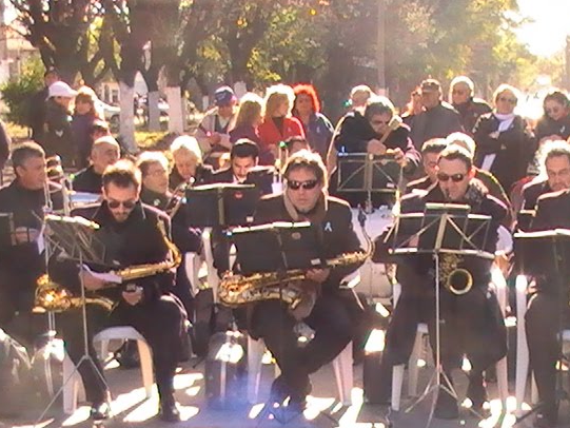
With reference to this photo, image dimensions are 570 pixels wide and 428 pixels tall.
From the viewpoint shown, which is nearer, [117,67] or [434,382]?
[434,382]

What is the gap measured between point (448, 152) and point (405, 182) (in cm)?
208

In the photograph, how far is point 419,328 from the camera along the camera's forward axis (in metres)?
6.07

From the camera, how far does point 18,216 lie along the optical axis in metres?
6.88

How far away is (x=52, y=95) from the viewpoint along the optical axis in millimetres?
11990

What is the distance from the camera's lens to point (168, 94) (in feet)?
104

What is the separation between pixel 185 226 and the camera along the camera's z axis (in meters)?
7.47

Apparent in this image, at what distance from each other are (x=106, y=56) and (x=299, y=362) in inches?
804

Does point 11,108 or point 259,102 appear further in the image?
point 11,108

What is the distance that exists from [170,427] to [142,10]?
61.2 ft

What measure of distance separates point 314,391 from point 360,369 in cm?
64

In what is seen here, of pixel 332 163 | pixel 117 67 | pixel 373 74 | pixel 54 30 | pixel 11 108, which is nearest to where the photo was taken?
pixel 332 163

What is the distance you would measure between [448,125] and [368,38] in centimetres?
2889

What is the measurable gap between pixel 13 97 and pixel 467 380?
3031 centimetres

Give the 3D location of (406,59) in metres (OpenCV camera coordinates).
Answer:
(4.69, -5.97, 42.63)

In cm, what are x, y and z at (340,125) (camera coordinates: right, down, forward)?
(45, -71, 893)

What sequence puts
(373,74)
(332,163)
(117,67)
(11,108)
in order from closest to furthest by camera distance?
(332,163) → (117,67) → (11,108) → (373,74)

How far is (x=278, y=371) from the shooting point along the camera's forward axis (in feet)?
20.7

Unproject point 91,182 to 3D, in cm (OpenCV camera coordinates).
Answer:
(-144, -23, 821)

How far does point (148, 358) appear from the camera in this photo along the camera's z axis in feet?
21.0

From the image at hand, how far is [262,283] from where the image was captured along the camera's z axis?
5.89m

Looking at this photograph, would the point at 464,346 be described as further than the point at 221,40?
No

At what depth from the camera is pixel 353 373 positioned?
6977 mm
